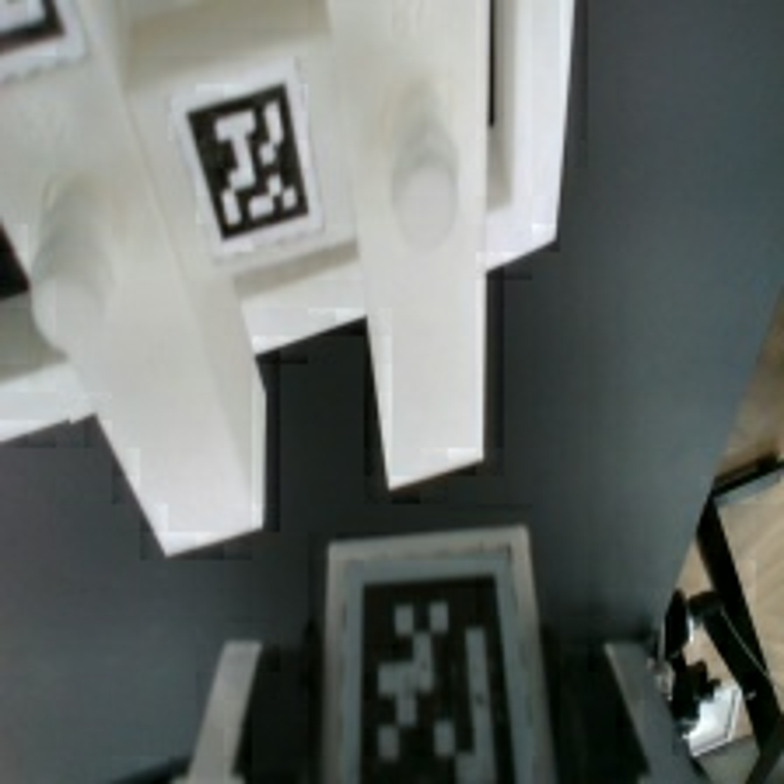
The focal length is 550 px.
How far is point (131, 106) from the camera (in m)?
0.107
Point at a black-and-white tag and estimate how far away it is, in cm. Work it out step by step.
Pixel: (246, 145)
Opposite edges: (194, 176), (309, 145)
Size in pixels = √((309 - 194)² + (176 - 145)²) = 119 px
Actual size ≈ 2.4 cm
Distance from the camera = focal length · actual size / size in pixels = 550 · 2.4 / 119 = 11.1 cm
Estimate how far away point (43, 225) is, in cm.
11.0
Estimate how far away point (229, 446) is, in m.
0.156
